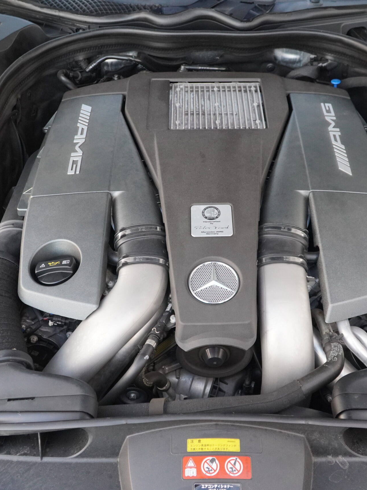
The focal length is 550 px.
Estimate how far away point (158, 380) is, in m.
0.850
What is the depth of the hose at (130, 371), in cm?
82.2
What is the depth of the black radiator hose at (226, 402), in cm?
78.7
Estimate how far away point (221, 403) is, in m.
0.752
